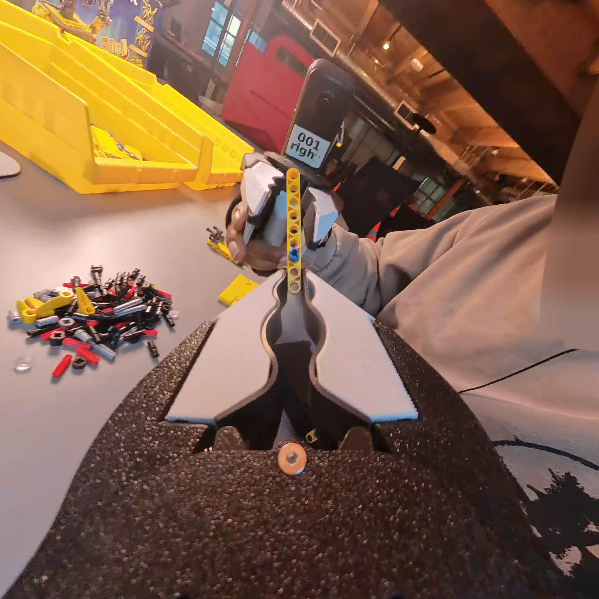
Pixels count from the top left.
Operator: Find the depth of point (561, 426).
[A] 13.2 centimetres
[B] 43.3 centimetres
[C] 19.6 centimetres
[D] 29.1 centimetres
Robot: [C]
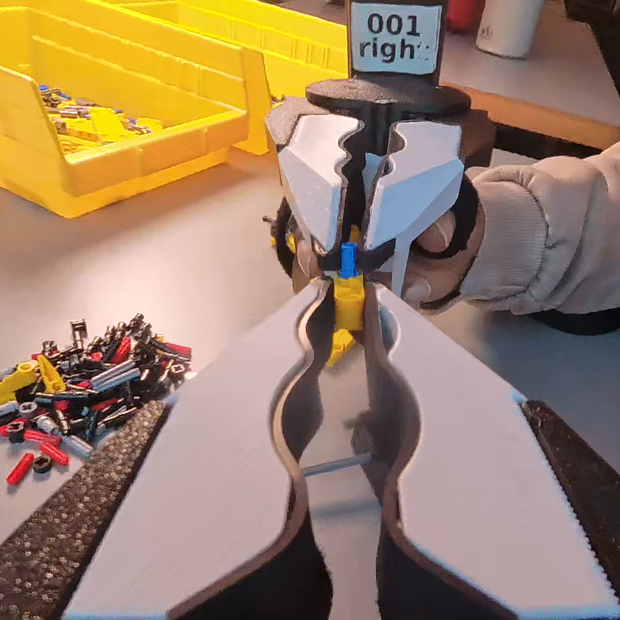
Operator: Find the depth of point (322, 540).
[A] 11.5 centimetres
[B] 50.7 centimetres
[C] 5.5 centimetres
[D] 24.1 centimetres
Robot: [D]
